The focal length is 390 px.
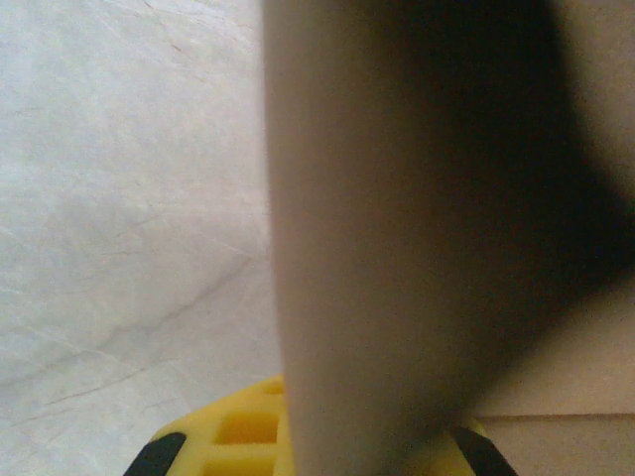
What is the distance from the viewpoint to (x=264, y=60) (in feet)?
0.616

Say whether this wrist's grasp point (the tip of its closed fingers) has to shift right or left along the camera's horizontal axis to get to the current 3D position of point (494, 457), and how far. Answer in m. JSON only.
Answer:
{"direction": "right", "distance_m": 0.025}

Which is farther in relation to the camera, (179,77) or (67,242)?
(179,77)

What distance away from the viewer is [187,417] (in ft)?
0.219

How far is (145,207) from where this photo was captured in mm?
152

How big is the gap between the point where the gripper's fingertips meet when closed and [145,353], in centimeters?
8.6

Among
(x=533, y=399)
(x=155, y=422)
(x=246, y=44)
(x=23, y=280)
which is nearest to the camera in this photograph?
(x=533, y=399)

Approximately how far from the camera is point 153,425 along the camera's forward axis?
14.9cm

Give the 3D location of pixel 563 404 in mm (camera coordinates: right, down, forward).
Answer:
(67, 44, 103)

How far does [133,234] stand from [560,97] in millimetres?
151

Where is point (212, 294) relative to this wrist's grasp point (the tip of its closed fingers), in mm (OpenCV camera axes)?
(-43, -12, 73)

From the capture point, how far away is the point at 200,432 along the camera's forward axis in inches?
2.44

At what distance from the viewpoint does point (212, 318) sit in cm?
16.5

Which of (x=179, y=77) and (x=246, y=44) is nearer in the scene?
(x=179, y=77)

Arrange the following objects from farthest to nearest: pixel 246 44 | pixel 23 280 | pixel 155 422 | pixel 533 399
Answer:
pixel 246 44, pixel 155 422, pixel 23 280, pixel 533 399

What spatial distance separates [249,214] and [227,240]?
1.6 cm

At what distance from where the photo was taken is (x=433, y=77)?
108 millimetres

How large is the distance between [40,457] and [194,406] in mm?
52

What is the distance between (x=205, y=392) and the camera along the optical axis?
0.531 ft

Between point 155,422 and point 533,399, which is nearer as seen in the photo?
point 533,399

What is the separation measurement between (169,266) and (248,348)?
5.1 cm

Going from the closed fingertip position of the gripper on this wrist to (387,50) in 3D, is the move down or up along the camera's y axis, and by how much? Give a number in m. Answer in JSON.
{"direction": "up", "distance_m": 0.089}

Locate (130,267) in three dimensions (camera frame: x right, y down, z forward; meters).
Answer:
(-0.069, 0.011, 0.147)

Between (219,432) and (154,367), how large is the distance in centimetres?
10.0

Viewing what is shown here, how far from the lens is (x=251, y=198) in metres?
0.180

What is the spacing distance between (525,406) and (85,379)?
0.141m

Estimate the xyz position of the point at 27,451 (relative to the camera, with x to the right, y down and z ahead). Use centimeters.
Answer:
(-9.3, 6.9, 12.6)
